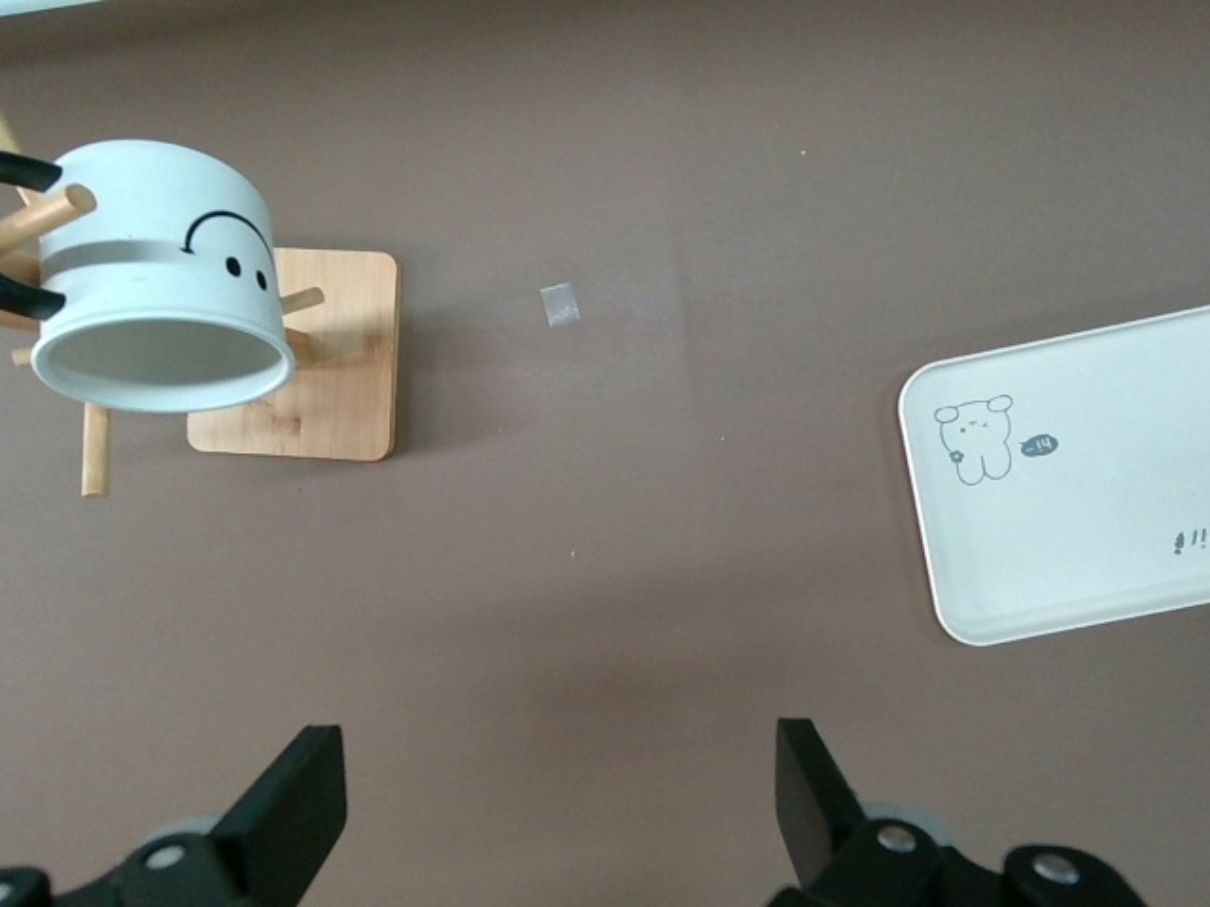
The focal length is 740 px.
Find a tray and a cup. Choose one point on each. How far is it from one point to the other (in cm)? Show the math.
Tray: pixel (1078, 511), depth ≈ 55.0 cm
Cup: pixel (163, 284), depth ≈ 27.7 cm
Offset in the image plane ≈ 53.5 cm
Depth offset = 55.0 - 27.7 = 27.3 cm
Total distance = √(offset in the image plane² + depth offset²) = √(53.5² + 27.3²) = 60.1 cm
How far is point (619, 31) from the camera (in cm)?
55.1
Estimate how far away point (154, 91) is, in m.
0.566
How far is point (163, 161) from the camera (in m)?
0.294
